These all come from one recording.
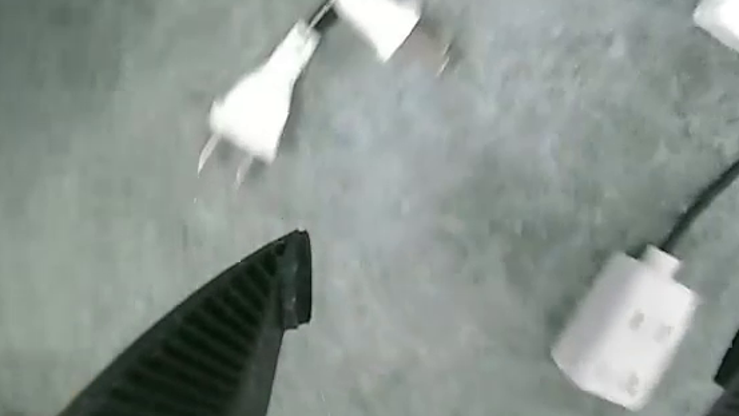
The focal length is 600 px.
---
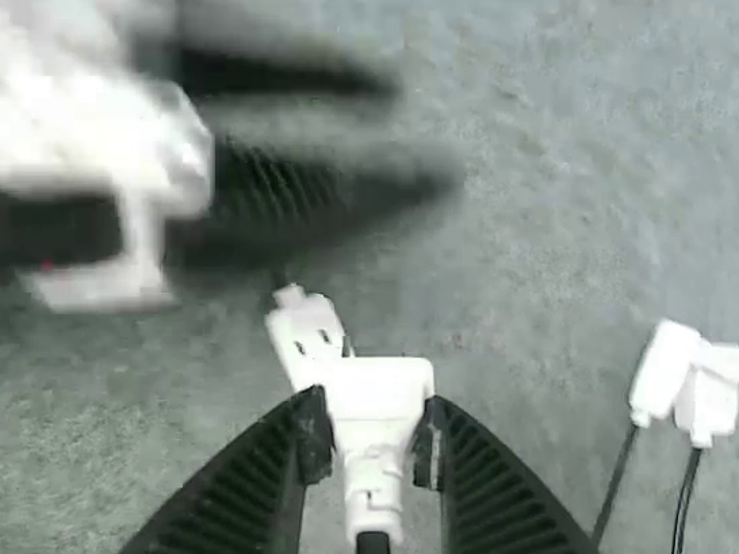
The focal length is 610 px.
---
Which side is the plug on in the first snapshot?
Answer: right
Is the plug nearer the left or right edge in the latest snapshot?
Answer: right
